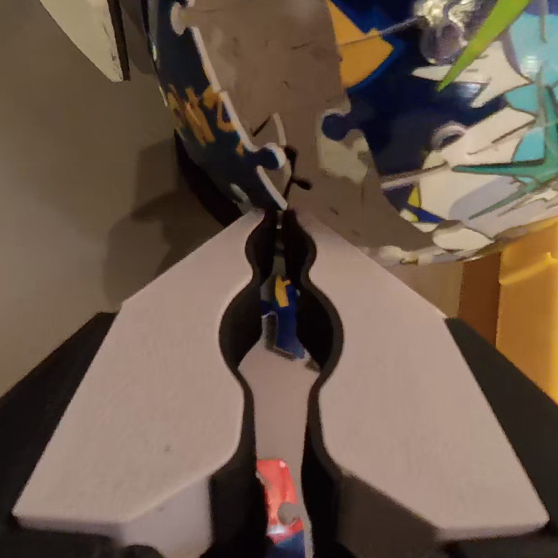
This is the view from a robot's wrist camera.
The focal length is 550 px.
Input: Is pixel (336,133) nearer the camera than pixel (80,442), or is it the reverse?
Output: pixel (80,442)
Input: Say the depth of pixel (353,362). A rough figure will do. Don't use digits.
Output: nine centimetres
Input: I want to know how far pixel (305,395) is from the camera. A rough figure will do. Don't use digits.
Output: eighteen centimetres
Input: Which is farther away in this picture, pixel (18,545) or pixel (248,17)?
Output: pixel (248,17)
